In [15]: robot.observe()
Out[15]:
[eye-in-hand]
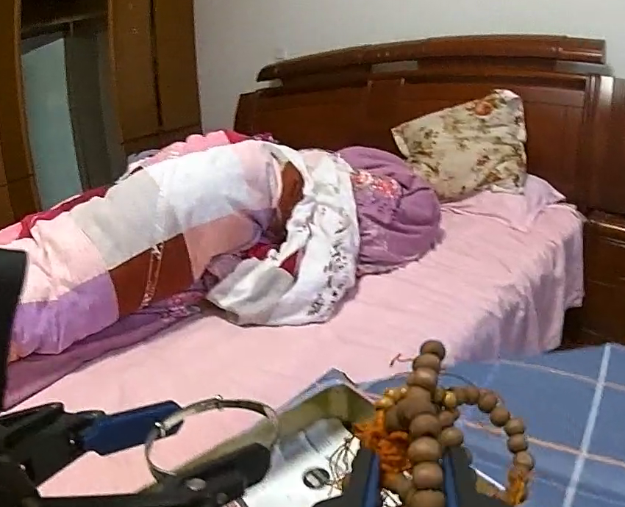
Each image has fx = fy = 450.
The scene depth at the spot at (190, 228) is 80.7 centimeters.
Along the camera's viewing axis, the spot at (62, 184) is 315.6 centimeters out.
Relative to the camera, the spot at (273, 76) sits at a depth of 233.8 centimeters.
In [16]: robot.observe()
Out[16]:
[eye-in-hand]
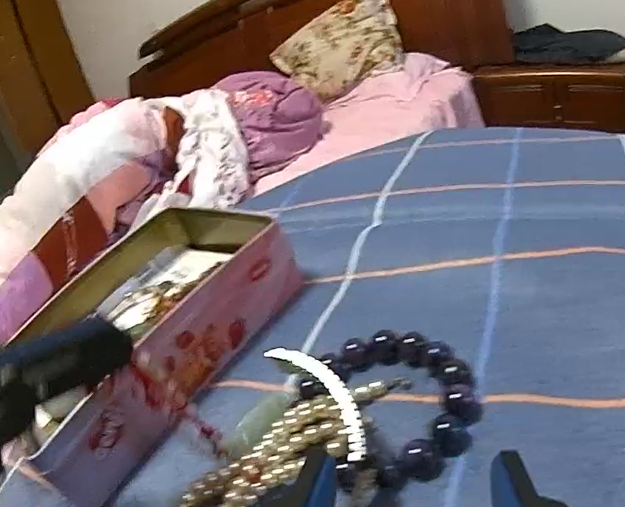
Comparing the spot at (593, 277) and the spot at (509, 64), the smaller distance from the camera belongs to the spot at (593, 277).
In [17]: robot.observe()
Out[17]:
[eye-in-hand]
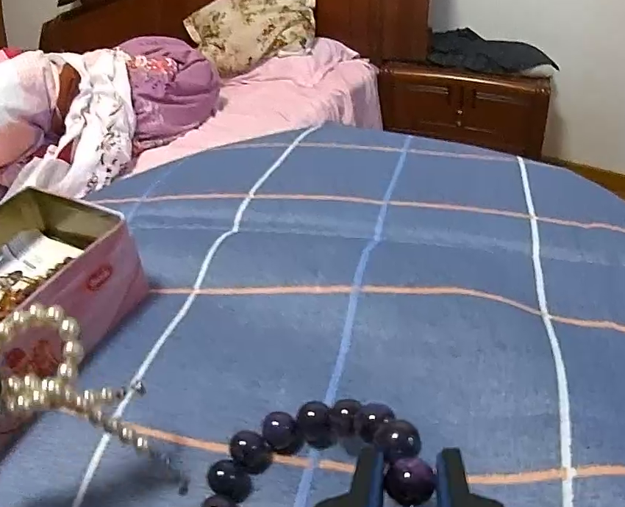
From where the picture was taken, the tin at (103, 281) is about 21.8 centimeters away.
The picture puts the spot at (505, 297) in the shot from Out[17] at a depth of 20.3 centimeters.
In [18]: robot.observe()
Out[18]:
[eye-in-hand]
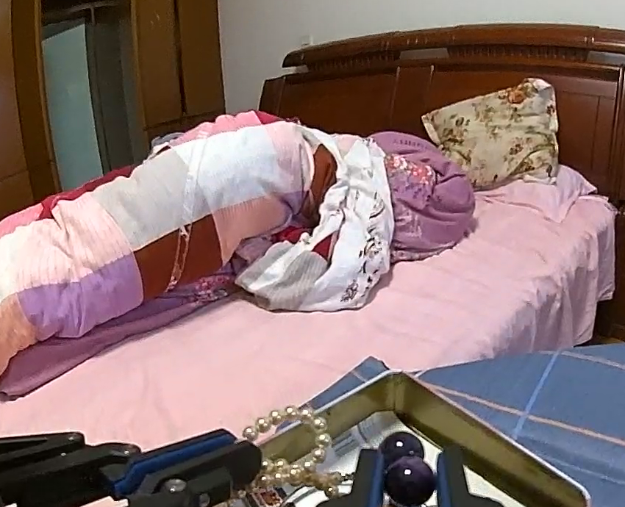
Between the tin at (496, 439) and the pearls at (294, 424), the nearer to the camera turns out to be the pearls.
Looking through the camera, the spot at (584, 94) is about 125.9 centimeters away.
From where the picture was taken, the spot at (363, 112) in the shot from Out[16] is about 124.5 centimeters away.
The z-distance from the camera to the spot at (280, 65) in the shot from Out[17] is 130.4 centimeters.
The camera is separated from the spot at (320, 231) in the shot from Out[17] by 26.5 centimeters.
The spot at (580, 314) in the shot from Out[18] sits 95.0 centimeters from the camera.
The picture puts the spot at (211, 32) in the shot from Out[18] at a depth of 287.7 centimeters.
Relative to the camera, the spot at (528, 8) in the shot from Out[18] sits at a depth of 146.8 centimeters.
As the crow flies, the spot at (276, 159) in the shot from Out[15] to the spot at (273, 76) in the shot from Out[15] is 154.1 centimeters.
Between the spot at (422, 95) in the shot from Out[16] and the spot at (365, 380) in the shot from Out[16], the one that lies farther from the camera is the spot at (422, 95) in the shot from Out[16].
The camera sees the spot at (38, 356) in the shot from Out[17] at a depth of 18.8 centimeters.
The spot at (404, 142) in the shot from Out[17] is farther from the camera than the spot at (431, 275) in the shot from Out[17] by 14.1 centimeters.
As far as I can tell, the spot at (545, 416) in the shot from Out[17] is 14.3 centimeters from the camera.
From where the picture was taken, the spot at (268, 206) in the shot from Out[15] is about 94.0 centimeters away.
